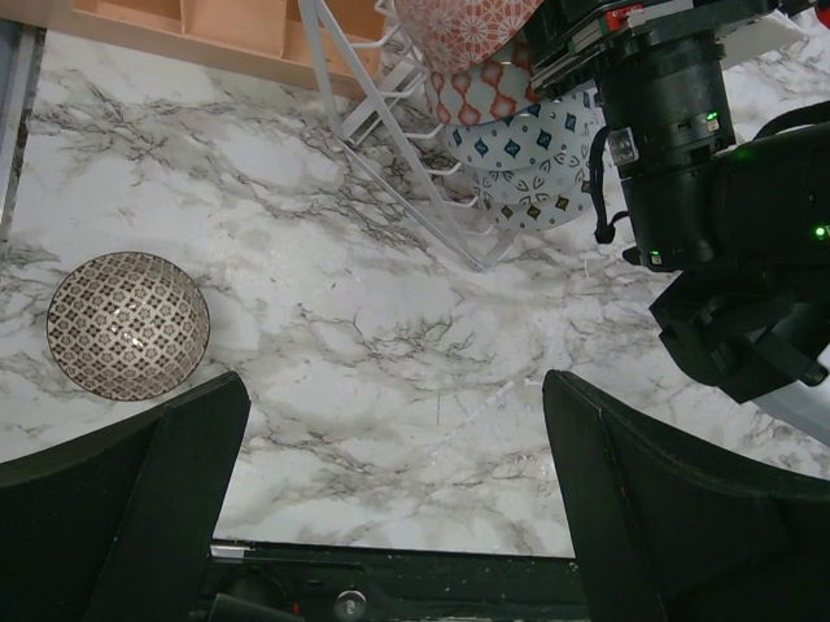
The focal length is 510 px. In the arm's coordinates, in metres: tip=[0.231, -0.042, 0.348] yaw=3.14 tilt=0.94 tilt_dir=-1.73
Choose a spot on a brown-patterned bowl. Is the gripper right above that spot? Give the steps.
Brown-patterned bowl: at (127, 318)
Where the gripper would land: (332, 355)
Offset right in the image ≈ -0.172 m
Offset up in the image ≈ 0.034 m
Image right, in the arm's axes = (cos(yaw), sin(yaw)) = (cos(3.14), sin(3.14)) = (-1.000, 0.002)
Image up, in the arm's axes = (-sin(yaw), cos(yaw)) = (-0.002, -1.000)
Move = offset right × image right + offset up × image up = -0.172 × (-1.000, 0.002) + 0.034 × (-0.002, -1.000) = (0.172, -0.034) m
New position = tip + move = (0.231, -0.042) + (0.172, -0.034) = (0.403, -0.076) m
Length of the move = √(0.172² + (-0.034)²) = 0.175 m
Lined up (within 0.02 m)? 0.175 ≥ 0.02, so no
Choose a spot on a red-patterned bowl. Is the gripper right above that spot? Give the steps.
Red-patterned bowl: at (457, 33)
Where the gripper would land: (332, 355)
Offset right in the image ≈ 0.050 m
Offset up in the image ≈ 0.171 m
Image right, in the arm's axes = (cos(yaw), sin(yaw)) = (cos(3.14), sin(3.14)) = (-1.000, 0.002)
Image up, in the arm's axes = (-sin(yaw), cos(yaw)) = (-0.002, -1.000)
Move = offset right × image right + offset up × image up = 0.050 × (-1.000, 0.002) + 0.171 × (-0.002, -1.000) = (-0.050, -0.171) m
New position = tip + move = (0.231, -0.042) + (-0.050, -0.171) = (0.181, -0.213) m
Length of the move = √((-0.050)² + (-0.171)²) = 0.178 m
Lined up (within 0.02 m)? 0.178 ≥ 0.02, so no
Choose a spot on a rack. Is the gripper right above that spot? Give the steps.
Rack: at (476, 239)
Where the gripper would land: (332, 355)
Offset right in the image ≈ 0.142 m
Offset up in the image ≈ 0.116 m
Image right, in the arm's axes = (cos(yaw), sin(yaw)) = (cos(3.14), sin(3.14)) = (-1.000, 0.002)
Image up, in the arm's axes = (-sin(yaw), cos(yaw)) = (-0.002, -1.000)
Move = offset right × image right + offset up × image up = 0.142 × (-1.000, 0.002) + 0.116 × (-0.002, -1.000) = (-0.142, -0.116) m
New position = tip + move = (0.231, -0.042) + (-0.142, -0.116) = (0.089, -0.158) m
Length of the move = √((-0.142)² + (-0.116)²) = 0.183 m
Lined up (within 0.02 m)? 0.183 ≥ 0.02, so no
